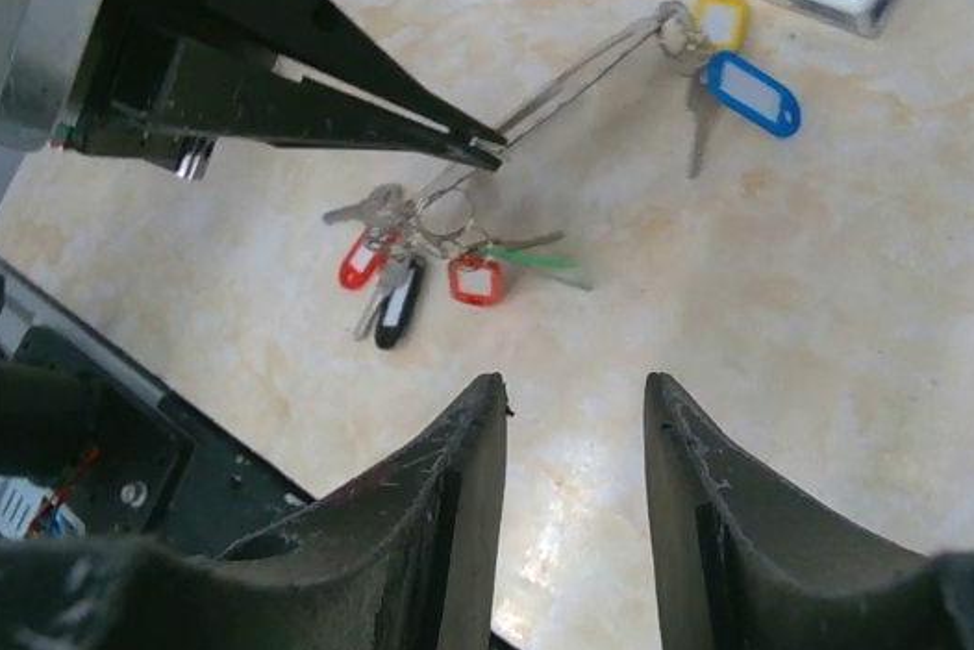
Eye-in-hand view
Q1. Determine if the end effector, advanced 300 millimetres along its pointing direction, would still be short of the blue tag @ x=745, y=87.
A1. no

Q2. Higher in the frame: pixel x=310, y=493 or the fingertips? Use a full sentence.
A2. The fingertips are higher in the frame.

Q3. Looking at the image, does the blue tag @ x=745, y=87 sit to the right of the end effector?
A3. yes

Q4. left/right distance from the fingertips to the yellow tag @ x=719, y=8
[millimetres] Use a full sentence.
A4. With respect to the gripper tips, the lateral displacement of the yellow tag @ x=719, y=8 is 59 millimetres to the right.

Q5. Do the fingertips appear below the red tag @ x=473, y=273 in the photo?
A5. Yes.

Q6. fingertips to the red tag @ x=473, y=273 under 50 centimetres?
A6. yes

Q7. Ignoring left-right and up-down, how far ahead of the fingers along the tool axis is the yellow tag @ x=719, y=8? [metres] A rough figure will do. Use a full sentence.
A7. Ignoring sideways offset, the yellow tag @ x=719, y=8 is ahead of the fingertips along the gripper's axis by 0.24 metres.

